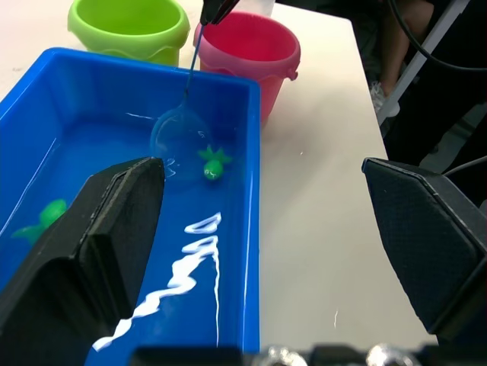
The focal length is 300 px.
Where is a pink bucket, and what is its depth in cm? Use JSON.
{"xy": [249, 46], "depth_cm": 34.8}
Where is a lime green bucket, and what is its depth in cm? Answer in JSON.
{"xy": [95, 19], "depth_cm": 31.5}
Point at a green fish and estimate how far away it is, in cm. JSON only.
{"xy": [214, 168], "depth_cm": 27.5}
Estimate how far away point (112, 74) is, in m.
0.277
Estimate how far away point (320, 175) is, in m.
0.331
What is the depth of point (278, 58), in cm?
34.4
